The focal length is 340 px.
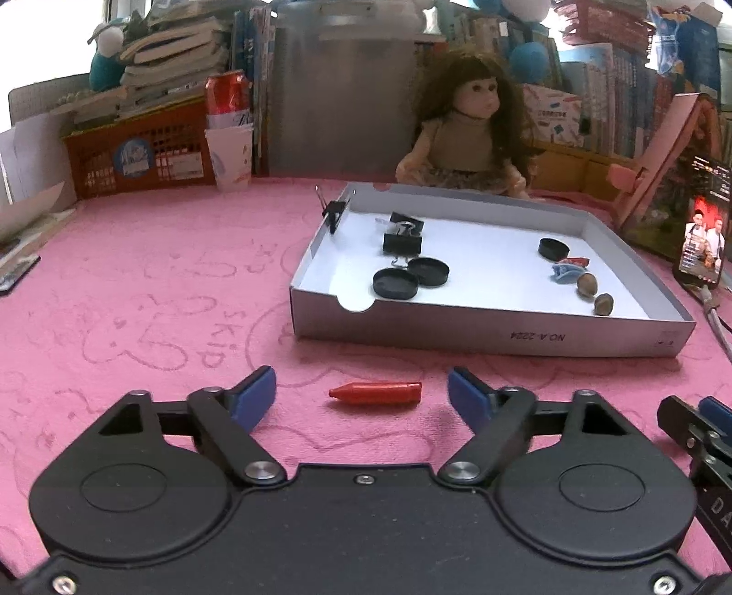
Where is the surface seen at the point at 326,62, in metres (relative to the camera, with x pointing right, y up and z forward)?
(-0.061, 0.360, 0.458)

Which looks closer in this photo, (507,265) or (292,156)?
(507,265)

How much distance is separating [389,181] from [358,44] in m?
0.238

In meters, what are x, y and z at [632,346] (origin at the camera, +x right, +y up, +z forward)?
(0.189, -0.041, 0.184)

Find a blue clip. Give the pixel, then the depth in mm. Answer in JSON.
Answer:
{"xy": [565, 271], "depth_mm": 275}

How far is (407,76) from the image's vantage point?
46.3cm

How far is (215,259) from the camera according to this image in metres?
0.293

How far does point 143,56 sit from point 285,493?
2.150 ft

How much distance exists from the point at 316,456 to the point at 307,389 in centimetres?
4.1

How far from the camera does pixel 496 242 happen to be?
13.29 inches

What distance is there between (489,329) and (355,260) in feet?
0.445

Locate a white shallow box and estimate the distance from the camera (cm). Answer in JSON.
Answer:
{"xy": [481, 327], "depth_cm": 18.7}

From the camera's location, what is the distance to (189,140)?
0.484 metres

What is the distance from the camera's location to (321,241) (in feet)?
0.866

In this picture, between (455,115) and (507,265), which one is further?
(455,115)

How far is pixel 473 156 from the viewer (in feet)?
1.440

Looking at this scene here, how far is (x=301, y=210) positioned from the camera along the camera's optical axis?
0.401 m

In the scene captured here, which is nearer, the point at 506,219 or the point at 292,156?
the point at 506,219

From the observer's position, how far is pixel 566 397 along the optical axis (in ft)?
0.555
